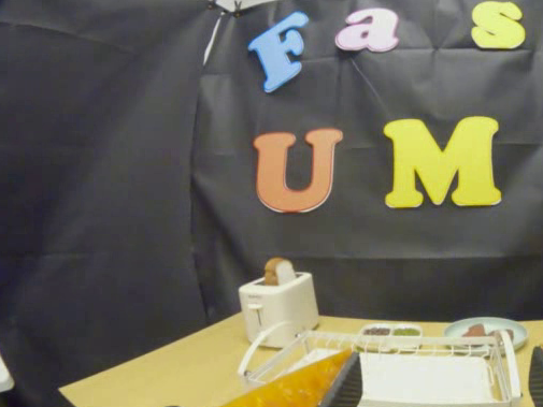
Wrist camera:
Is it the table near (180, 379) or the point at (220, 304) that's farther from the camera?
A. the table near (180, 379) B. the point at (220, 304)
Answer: B.
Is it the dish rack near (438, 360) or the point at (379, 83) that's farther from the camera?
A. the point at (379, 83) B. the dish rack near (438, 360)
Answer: A.
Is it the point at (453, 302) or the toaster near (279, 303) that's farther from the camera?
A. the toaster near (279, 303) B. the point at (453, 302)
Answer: B.
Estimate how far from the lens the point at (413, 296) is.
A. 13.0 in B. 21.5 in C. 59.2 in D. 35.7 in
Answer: D.
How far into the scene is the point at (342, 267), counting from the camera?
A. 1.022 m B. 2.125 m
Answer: A.
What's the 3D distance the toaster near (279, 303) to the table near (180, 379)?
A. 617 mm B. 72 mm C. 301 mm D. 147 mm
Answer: C.
